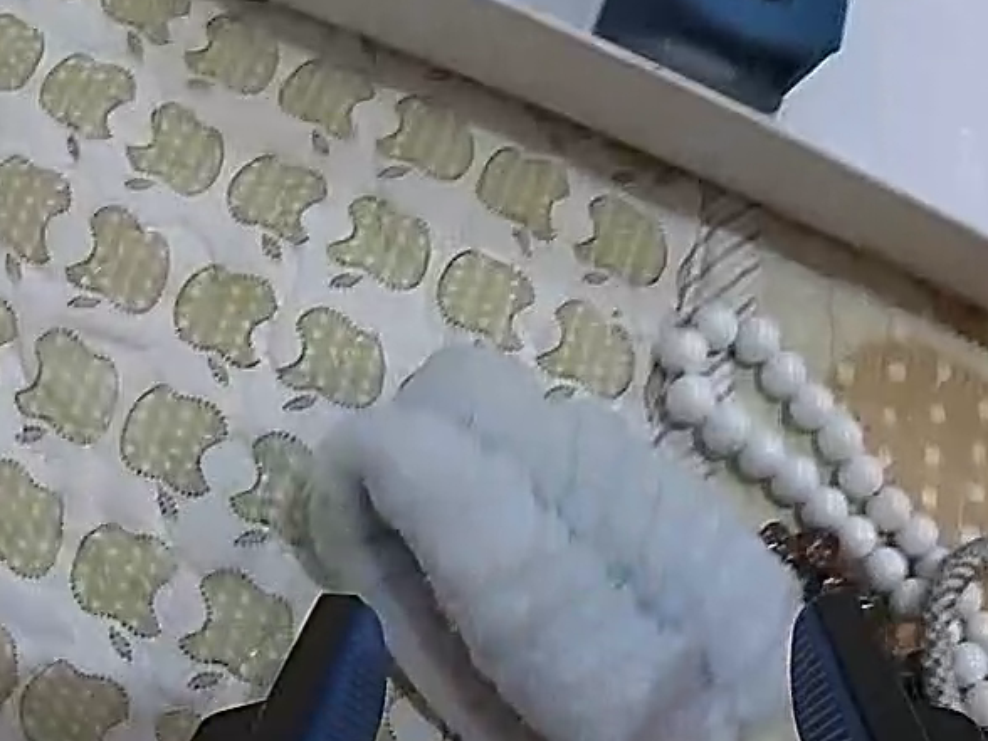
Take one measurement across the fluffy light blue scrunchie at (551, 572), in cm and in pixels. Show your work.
True size ≈ 5.9 cm
Edge pixels: (421, 693), (686, 460)
Size in the image = √((686 − 421)² + (693 − 460)²) = 353 px
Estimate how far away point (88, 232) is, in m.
0.178
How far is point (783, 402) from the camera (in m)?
0.215
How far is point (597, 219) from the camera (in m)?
0.218
